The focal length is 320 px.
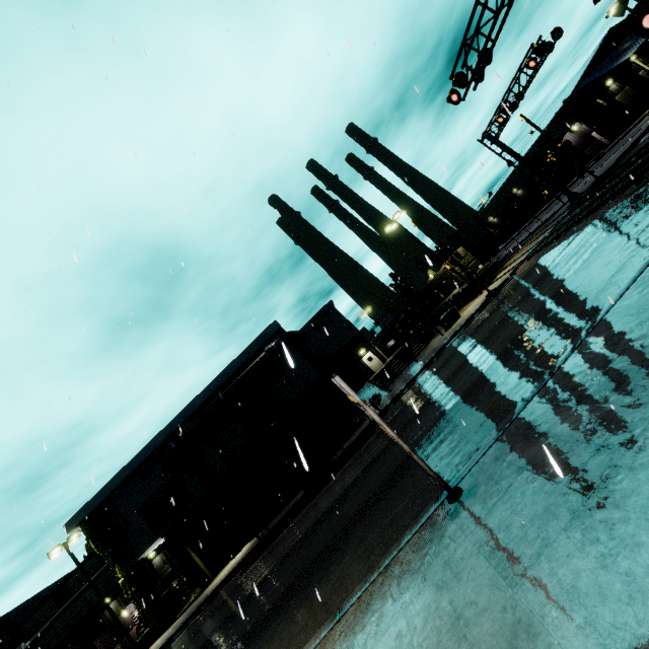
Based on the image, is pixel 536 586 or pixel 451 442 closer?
pixel 536 586

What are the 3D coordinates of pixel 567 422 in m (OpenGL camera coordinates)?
(3.44, -1.39, -4.59)

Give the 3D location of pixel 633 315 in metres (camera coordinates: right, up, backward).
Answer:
(5.11, 0.14, -5.38)

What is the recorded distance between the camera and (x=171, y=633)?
64.8 ft

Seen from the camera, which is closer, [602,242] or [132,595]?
[602,242]

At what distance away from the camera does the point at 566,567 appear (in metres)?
2.96

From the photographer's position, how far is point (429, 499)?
6.81m

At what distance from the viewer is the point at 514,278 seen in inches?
838

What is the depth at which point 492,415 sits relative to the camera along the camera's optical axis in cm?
754

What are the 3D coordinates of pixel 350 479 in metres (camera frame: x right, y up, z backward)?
(1.15, -6.86, -14.39)

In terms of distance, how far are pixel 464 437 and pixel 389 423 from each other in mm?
9609

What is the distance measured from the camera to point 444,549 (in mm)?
4609

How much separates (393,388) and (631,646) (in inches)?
929

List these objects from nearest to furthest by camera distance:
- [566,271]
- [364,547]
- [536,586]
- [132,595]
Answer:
[536,586]
[364,547]
[566,271]
[132,595]

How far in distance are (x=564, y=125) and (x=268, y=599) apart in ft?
197

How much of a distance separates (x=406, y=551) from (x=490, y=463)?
202 centimetres

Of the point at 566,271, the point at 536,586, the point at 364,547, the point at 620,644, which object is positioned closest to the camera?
the point at 620,644

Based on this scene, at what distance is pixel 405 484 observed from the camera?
28.2 ft

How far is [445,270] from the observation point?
3006 cm

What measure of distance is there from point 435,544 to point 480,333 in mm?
13311

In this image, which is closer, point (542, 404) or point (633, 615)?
point (633, 615)

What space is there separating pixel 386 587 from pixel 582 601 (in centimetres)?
322

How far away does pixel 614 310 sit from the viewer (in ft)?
19.9
